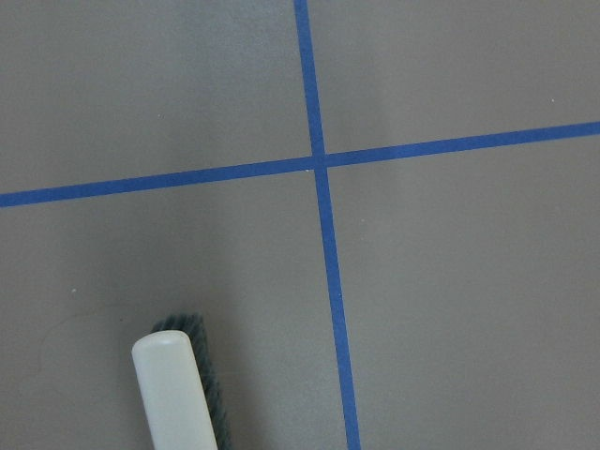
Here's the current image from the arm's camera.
[INFO] range to pixel (561, 131): 33.4 centimeters
[INFO] straight-line distance pixel (561, 131) to pixel (577, 175): 3.7 centimeters
[INFO] depth at pixel (413, 71): 33.0 centimeters
[INFO] pixel (172, 93) camera distance: 32.5 centimeters
[INFO] pixel (187, 266) z-depth: 32.7 centimeters
[INFO] pixel (577, 175) depth (from camera): 33.4 centimeters
